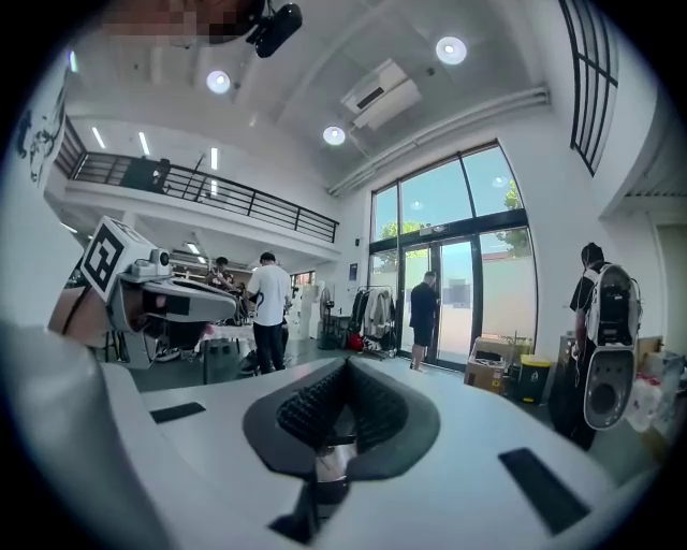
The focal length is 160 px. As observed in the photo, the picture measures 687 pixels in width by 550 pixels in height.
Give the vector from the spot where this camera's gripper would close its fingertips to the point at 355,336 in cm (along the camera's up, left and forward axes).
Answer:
(-161.5, -27.4, 440.3)

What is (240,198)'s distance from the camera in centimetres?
413.8

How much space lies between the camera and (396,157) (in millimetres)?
4097

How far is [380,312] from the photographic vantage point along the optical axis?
3797mm

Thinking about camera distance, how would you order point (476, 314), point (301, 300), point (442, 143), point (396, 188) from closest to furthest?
point (476, 314) → point (442, 143) → point (396, 188) → point (301, 300)

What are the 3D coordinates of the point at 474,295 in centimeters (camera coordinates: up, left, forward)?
(-34.5, -257.3, 275.4)

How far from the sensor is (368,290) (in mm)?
4358

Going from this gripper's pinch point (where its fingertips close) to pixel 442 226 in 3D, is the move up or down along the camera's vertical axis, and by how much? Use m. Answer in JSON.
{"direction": "up", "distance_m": 1.295}

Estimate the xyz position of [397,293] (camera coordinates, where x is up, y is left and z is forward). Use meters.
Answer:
(-0.398, -1.346, 4.155)

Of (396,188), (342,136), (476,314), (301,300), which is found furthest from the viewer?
(301,300)

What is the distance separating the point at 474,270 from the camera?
2.817 m

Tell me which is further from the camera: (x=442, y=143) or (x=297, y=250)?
(x=297, y=250)

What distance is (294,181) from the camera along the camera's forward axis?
17.257ft

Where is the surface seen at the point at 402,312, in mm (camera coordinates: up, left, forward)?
(-872, -1449, 4077)

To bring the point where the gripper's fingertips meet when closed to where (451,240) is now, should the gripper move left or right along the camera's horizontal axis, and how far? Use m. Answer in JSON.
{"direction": "right", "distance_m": 2.394}

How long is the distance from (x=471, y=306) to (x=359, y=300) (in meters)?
2.721

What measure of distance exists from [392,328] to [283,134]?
281.60 inches

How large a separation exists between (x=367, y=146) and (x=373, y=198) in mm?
1844

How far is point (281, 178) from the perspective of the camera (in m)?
4.962

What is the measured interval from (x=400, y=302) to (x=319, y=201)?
4.705 meters

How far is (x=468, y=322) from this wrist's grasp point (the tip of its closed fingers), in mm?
3754

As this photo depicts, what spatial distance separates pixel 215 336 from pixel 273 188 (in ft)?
16.111

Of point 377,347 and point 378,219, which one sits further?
point 378,219

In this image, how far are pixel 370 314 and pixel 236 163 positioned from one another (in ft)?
20.514

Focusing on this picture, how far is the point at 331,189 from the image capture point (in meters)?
5.975

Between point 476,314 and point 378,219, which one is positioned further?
point 378,219

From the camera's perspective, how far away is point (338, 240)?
609.0 centimetres
